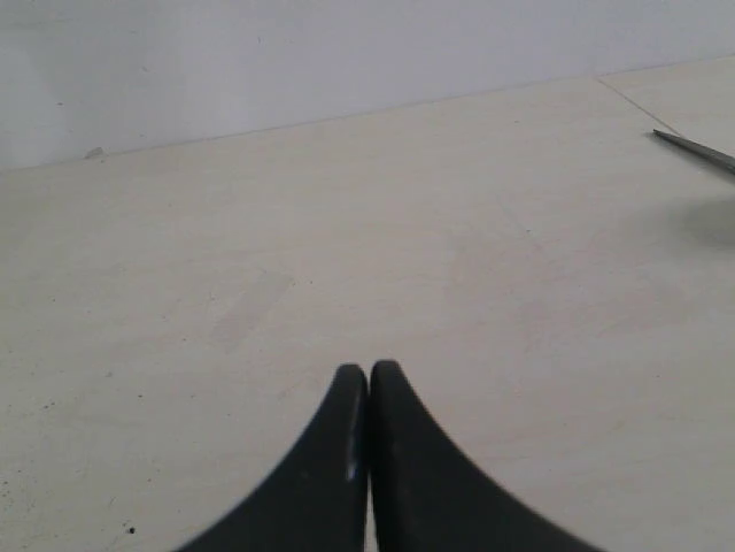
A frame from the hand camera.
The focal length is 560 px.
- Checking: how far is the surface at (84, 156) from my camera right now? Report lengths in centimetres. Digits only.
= 66.6
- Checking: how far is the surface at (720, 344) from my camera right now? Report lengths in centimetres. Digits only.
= 33.3
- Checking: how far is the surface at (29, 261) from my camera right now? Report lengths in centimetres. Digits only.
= 49.4
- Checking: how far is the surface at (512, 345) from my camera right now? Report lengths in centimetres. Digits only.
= 34.9
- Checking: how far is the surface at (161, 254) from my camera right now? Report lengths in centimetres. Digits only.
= 48.0
